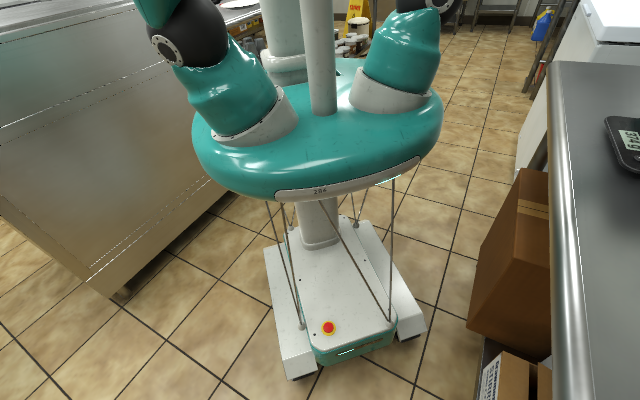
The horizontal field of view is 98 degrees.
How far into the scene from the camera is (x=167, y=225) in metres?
1.305

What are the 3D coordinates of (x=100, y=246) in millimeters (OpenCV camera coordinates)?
(-838, 178, 1070)

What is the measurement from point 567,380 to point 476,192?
1508mm

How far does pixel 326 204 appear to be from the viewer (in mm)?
980

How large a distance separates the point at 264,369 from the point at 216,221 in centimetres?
84.8

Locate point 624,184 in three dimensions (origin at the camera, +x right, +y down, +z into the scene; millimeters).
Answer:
(437, -22, 402)

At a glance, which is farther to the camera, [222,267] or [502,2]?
[502,2]

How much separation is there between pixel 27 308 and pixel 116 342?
0.545 meters

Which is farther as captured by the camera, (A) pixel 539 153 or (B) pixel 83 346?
(B) pixel 83 346

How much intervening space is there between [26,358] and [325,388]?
1212mm

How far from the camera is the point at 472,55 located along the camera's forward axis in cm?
312.1

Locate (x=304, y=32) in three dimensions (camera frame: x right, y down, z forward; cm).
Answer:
(-2.5, -27.0, 45.1)

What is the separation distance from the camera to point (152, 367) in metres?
1.065

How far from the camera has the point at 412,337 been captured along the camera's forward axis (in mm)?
1005

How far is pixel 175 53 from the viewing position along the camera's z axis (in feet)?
1.266

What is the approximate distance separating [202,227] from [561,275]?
5.125 ft

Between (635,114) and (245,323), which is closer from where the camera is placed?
(635,114)

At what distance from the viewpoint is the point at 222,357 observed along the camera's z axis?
1.069m

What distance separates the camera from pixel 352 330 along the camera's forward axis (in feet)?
2.918

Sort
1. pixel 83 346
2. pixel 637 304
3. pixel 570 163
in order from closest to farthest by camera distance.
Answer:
pixel 637 304
pixel 570 163
pixel 83 346

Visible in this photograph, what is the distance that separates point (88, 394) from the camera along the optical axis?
3.337ft

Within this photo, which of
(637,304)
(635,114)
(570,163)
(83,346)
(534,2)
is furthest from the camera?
(534,2)

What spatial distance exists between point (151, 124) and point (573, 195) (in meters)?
1.283
